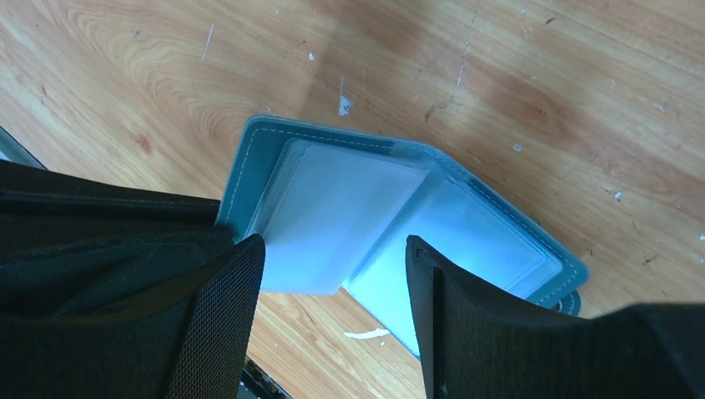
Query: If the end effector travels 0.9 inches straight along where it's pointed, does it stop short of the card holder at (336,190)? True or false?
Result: false
